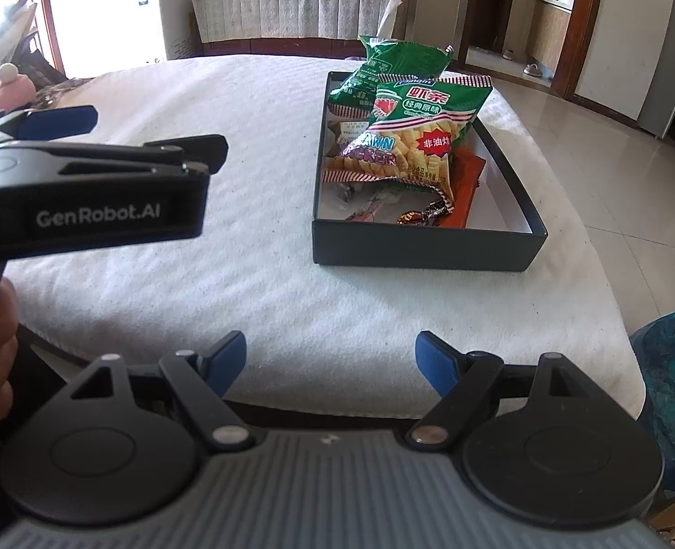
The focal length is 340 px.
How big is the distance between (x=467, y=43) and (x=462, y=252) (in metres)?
2.385

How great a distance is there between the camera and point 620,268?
35.91 inches

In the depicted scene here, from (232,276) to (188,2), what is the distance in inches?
90.44

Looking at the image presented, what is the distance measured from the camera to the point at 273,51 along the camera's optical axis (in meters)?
1.680

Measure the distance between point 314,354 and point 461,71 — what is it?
2.467m

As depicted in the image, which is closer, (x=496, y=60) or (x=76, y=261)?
(x=76, y=261)

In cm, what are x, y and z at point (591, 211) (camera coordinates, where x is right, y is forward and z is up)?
(106.0, 110.1, 24.1)

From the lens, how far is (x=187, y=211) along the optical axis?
0.282 ft

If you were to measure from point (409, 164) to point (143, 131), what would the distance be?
0.334 m

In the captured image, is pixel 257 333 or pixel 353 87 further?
pixel 353 87

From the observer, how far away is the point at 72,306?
206mm

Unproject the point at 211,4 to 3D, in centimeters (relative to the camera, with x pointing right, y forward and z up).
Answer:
(-73.4, 140.6, 156.0)

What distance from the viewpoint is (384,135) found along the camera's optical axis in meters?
0.240

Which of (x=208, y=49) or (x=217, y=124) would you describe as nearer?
(x=217, y=124)

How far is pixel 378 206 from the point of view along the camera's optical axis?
0.861 ft

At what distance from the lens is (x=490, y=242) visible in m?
0.211

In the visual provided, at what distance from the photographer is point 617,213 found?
1113 mm

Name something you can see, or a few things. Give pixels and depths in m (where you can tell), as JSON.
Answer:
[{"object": "table", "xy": [280, 164], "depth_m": 0.306}, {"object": "prawn cracker bag", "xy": [408, 141], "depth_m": 0.231}, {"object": "blue plastic bag", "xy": [665, 385]}, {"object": "dark shallow box", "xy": [427, 247], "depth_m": 0.218}, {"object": "orange packet", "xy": [463, 187], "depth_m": 0.265}, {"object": "green bag", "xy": [395, 63], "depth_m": 0.297}]
